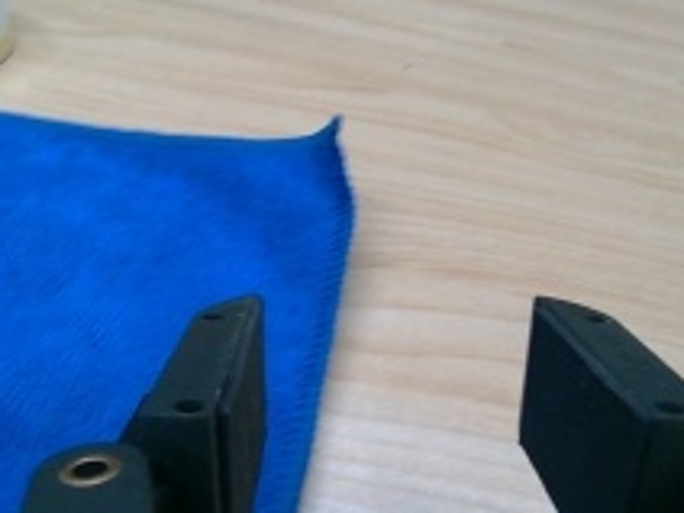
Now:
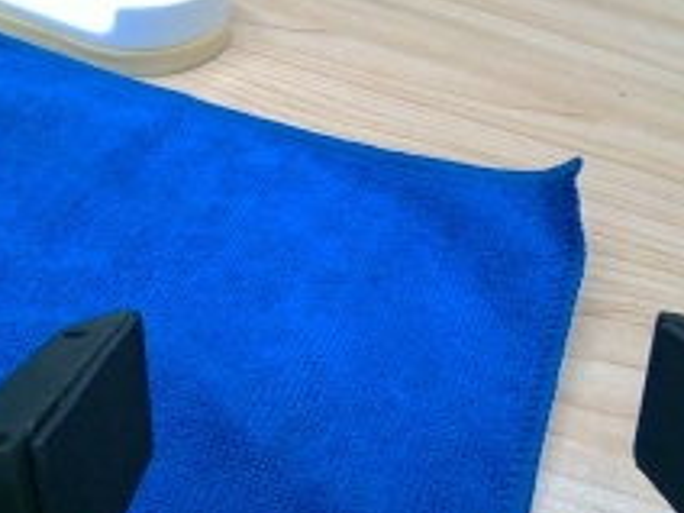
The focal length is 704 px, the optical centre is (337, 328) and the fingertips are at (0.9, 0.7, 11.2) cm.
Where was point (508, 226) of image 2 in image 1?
[286, 191]
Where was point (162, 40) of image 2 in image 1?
out of view
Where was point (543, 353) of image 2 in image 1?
[322, 303]
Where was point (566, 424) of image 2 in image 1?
[353, 369]
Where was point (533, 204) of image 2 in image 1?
[308, 167]
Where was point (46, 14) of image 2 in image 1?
out of view
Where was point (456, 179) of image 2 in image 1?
[236, 154]
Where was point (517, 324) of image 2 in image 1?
[300, 281]
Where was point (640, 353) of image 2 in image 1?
[421, 296]
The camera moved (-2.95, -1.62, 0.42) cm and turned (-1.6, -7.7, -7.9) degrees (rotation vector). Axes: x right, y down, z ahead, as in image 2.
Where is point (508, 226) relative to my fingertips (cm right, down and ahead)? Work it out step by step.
Same point in image 1: (286, 191)
Lens distortion: small
With the camera's turn undone = (286, 191) rotated by (1.6, 7.7, 7.9) degrees = (401, 171)
Parallax in x = 401 - 508 = -107 px
Pixels from centre = 401 - 337 = 64 px
Depth = (focal length * move right - pixels from centre * move ahead) / parallax = (704 * (-2.95) - 64 * 0.42) / (-107) = (-2076.8 - 26.88) / (-107) = -2103.68 / (-107) = 19.7 cm
Right of the camera = (x - centre x) * depth / focal length = (508 - 337) * 19.7 / 704 = 4.8 cm
Down from the camera = (y - centre y) * depth / focal length = (226 - 328) * 19.7 / 704 = -2.9 cm
Offset = (right, down, depth) - fingertips = (4.8, -2.9, 19.7) - (0.9, 0.7, 11.2) = (3.9, -3.6, 8.5) cm
If I closed now, would that point be between the fingertips? no
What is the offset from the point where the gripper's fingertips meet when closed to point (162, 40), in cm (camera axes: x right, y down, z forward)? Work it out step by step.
Same point in image 1: out of view, so can't triangulate
Estimated depth: about 25.0 cm
Right of the camera = (x - centre x) * depth / focal length = (162 - 337) * 25.0 / 704 = -6.2 cm
Down from the camera = (y - centre y) * depth / focal length = (40 - 328) * 25.0 / 704 = -10.2 cm
Offset = (right, down, depth) - fingertips = (-6.2, -10.2, 25.0) - (0.9, 0.7, 11.2) = (-7.1, -10.9, 13.8) cm
If I closed now, would that point be between the fingertips? no
